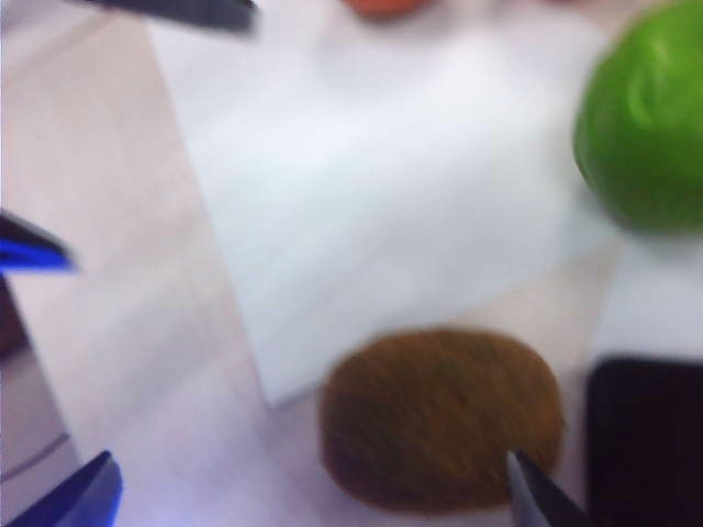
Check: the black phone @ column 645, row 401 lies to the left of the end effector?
no
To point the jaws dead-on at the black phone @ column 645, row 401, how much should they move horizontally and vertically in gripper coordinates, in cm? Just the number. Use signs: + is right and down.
9.6, 3.5
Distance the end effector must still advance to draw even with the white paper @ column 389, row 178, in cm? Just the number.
15.6
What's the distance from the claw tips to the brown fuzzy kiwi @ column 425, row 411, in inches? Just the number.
1.6
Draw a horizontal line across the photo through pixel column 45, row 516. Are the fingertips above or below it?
above
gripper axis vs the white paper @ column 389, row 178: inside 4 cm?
yes
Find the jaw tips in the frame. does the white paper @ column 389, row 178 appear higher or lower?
higher
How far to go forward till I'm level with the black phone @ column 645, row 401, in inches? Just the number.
1.9
